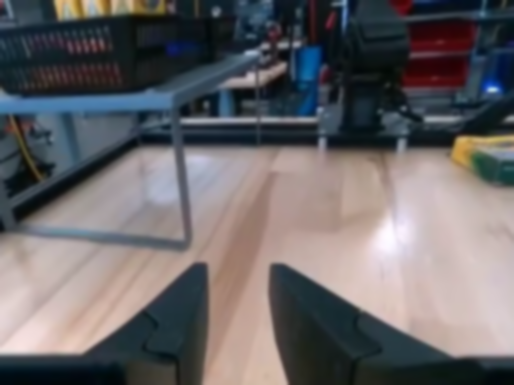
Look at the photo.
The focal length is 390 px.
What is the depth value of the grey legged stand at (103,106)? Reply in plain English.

30.4 centimetres.

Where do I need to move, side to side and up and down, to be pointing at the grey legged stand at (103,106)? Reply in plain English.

Move 9.2 centimetres left and 3.4 centimetres up to align with the grey legged stand at (103,106).

